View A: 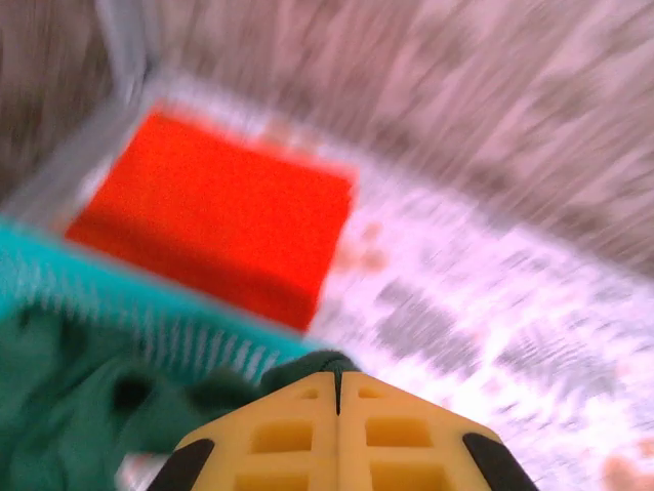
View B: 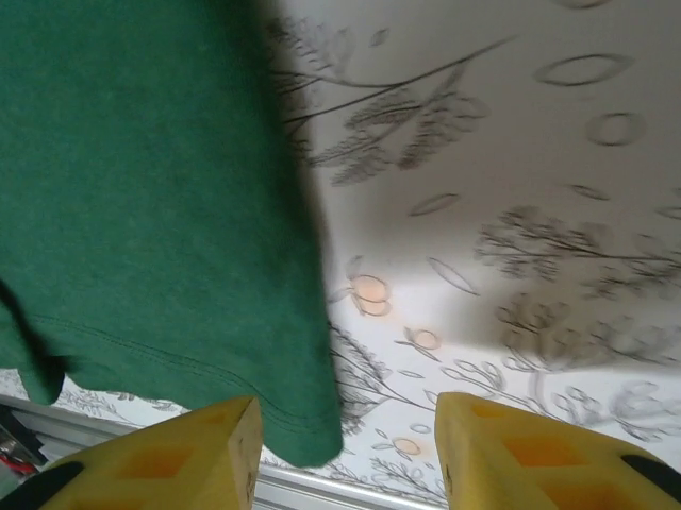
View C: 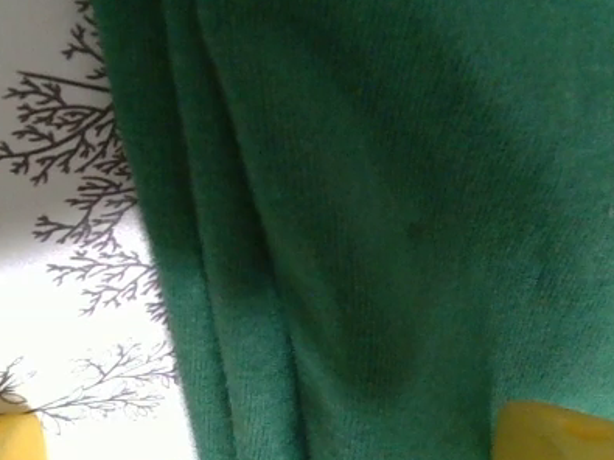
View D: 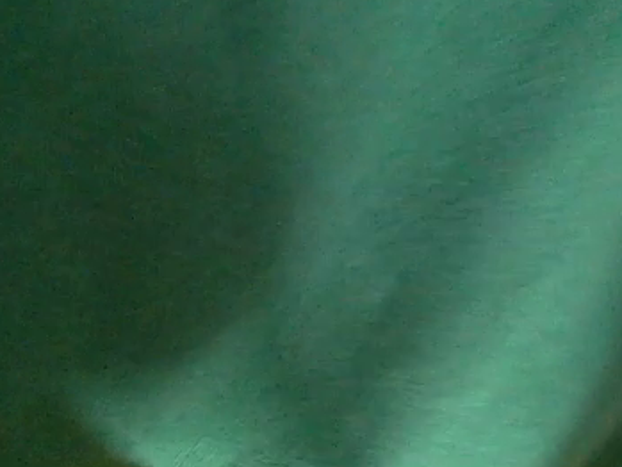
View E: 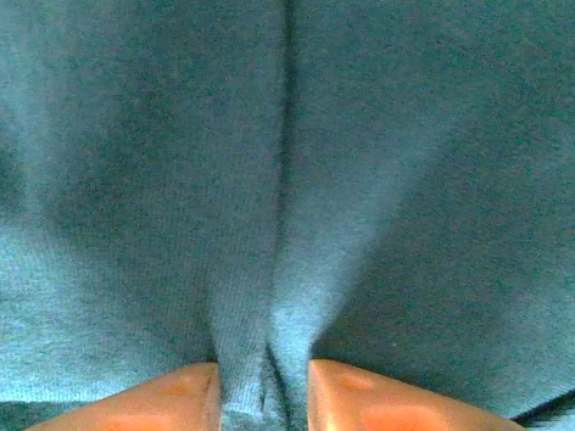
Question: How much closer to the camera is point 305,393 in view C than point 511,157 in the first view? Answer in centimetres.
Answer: 40.9cm

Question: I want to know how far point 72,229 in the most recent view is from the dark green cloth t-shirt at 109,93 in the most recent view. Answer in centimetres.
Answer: 2.4cm

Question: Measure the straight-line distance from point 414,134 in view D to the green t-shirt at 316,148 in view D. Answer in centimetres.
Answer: 2.1cm

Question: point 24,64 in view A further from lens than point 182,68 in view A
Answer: no

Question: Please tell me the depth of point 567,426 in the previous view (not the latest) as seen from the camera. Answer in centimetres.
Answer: 16.1cm

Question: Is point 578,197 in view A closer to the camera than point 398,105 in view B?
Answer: no

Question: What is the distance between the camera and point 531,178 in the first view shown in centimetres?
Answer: 51.3cm

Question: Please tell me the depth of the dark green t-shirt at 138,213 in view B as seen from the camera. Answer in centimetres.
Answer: 11.2cm

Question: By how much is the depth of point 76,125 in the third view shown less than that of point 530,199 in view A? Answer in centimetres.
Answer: 47.2cm

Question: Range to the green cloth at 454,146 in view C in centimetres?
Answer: 7.8cm

